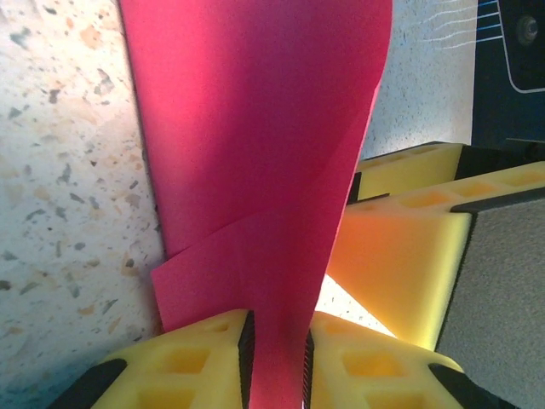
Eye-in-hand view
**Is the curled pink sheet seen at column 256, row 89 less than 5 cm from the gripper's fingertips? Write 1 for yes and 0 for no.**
0

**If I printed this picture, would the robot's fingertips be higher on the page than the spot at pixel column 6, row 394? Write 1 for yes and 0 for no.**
1

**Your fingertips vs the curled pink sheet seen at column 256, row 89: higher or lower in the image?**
lower

